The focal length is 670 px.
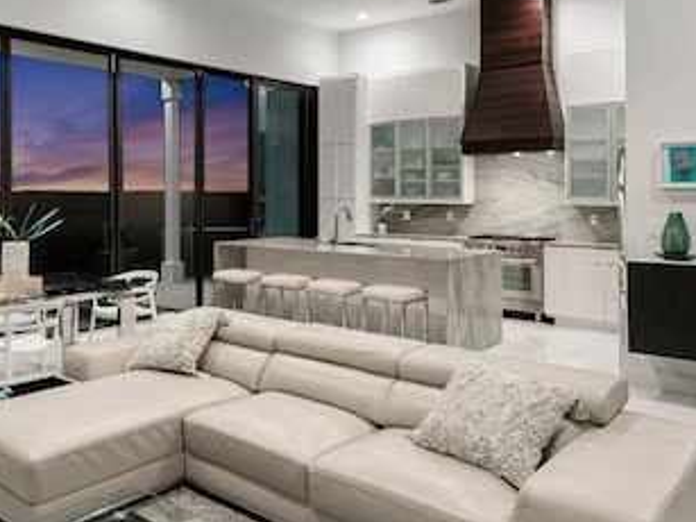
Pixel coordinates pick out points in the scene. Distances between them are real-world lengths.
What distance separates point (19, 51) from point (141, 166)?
1.76 m

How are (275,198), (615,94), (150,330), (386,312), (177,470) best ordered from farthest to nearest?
(275,198), (615,94), (386,312), (150,330), (177,470)

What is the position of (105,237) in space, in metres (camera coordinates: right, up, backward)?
(-2.40, 0.23, -6.29)

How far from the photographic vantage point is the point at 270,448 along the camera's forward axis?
2756 mm

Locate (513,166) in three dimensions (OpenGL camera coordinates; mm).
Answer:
(1877, 1133, -8088)

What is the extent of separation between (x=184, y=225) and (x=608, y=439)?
5.60 m

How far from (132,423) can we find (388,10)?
6.68 m

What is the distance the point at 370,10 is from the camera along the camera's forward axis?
8.14 metres

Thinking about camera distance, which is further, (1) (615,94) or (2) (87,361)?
(1) (615,94)

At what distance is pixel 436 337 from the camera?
5.77 meters

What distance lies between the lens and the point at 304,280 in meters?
5.89

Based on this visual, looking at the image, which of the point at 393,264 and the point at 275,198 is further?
the point at 275,198

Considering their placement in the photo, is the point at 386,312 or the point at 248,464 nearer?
the point at 248,464

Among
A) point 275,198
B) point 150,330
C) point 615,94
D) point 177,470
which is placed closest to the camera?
point 177,470

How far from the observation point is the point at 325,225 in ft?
29.0

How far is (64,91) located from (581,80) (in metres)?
5.37

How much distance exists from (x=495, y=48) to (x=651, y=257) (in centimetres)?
342

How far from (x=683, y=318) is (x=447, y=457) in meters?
2.94

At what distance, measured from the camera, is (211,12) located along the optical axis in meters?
7.20

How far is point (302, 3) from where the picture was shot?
7735mm

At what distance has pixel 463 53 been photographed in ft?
26.9

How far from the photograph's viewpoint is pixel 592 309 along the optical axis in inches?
281

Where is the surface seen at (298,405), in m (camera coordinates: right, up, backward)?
(-0.26, -0.67, -3.23)
